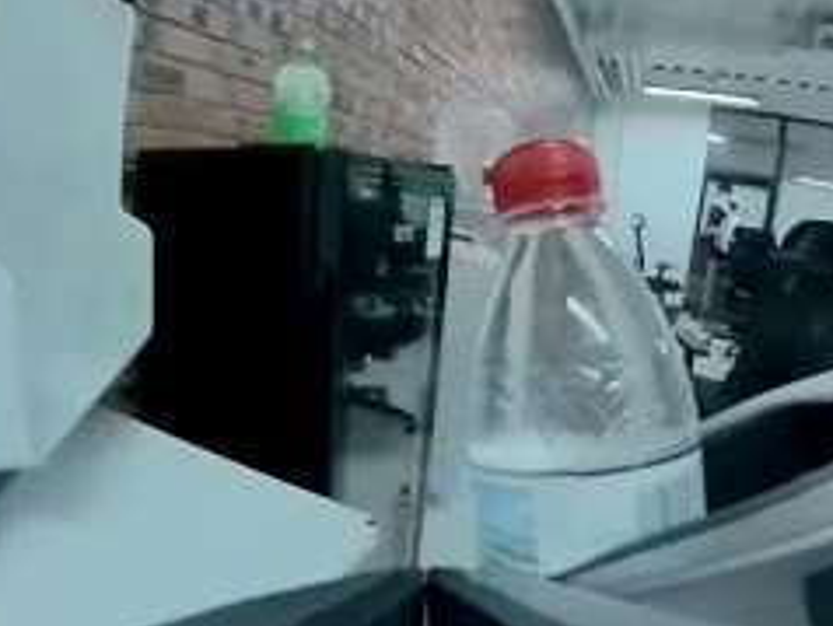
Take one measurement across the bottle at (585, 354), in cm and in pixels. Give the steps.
Actual size ~ 4.9 cm
Edge pixels: (476, 363), (675, 348)
Apparent size = sqrt((675 - 476)**2 + (363 - 348)**2) = 200 px
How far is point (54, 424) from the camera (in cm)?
32.0
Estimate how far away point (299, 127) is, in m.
0.87
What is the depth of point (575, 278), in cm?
12.6
